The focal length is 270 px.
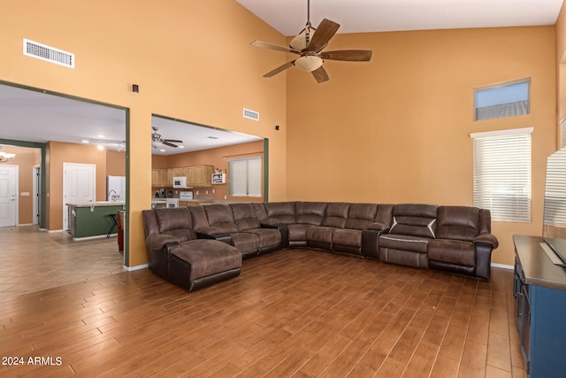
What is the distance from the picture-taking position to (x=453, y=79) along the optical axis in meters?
4.75

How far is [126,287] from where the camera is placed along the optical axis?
10.9 feet

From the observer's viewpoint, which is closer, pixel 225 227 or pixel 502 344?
pixel 502 344

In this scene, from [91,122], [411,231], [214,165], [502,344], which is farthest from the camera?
[214,165]

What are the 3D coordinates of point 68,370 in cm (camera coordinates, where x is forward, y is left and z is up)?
(180, 145, -123)

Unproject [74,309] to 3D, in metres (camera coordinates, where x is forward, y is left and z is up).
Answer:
(2.72, 2.13, -1.23)

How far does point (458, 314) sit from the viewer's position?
264 centimetres

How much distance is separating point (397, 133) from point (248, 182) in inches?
183

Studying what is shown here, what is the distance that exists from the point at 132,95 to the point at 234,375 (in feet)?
12.9

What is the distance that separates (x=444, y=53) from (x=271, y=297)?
513cm

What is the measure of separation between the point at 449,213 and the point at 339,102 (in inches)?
130

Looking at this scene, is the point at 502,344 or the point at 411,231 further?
the point at 411,231

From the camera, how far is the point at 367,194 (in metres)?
5.74

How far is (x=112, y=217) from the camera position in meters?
7.02

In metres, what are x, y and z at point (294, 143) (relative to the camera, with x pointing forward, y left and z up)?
(6.83, -0.28, 1.16)

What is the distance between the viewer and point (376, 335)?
2244 mm

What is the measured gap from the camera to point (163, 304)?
2.83m

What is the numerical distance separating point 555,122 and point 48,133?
10.7 meters

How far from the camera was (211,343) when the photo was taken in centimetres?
212

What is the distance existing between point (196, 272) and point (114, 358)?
1249 millimetres

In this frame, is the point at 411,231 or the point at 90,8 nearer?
the point at 90,8

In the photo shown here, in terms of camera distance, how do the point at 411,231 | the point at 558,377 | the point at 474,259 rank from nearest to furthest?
the point at 558,377
the point at 474,259
the point at 411,231

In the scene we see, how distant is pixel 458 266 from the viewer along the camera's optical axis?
3.72 metres
